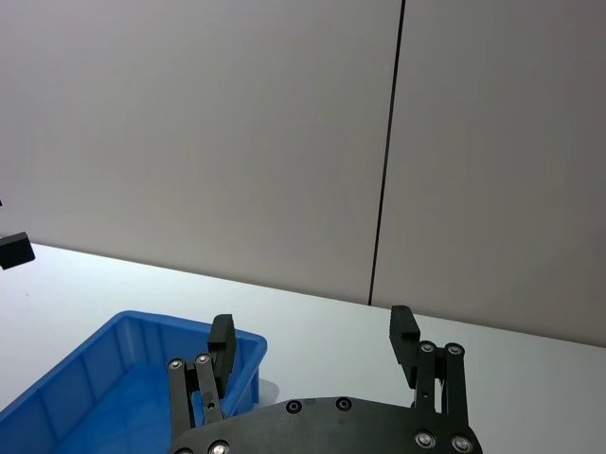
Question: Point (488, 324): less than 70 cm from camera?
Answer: yep

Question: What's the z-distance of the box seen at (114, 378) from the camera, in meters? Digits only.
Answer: 0.409

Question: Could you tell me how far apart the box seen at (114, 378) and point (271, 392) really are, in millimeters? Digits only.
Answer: 174

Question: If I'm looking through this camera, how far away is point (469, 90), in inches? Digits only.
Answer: 16.9

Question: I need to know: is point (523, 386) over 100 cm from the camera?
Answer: nope

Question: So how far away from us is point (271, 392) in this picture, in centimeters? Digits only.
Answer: 41.2

